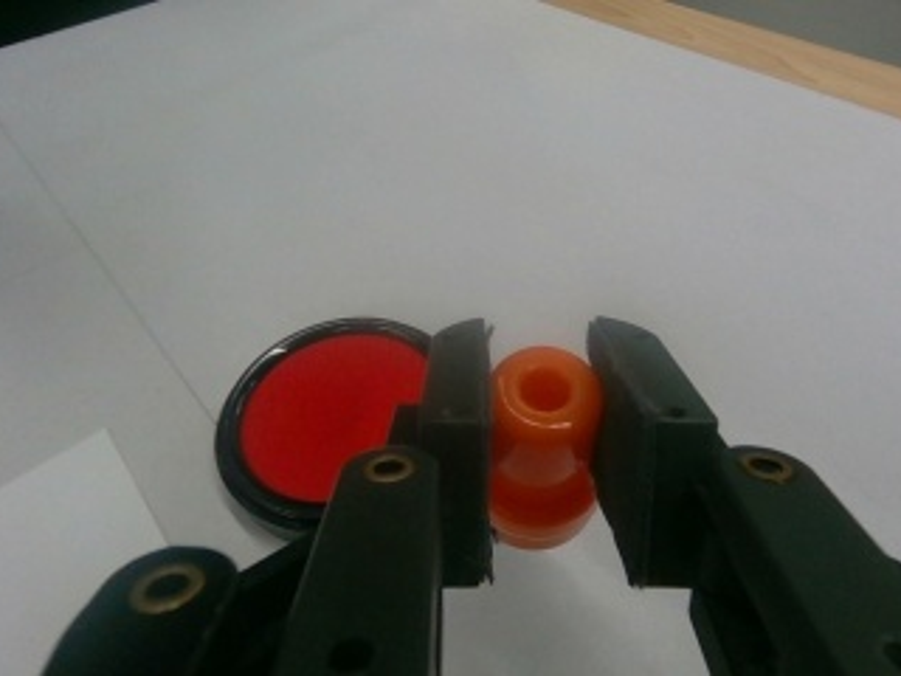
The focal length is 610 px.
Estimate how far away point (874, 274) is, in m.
0.21
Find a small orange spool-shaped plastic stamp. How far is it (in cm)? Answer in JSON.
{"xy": [558, 429], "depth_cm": 8.8}
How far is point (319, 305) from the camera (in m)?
0.21
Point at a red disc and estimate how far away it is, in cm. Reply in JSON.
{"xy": [322, 401], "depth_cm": 17.0}
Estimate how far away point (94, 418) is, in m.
0.18
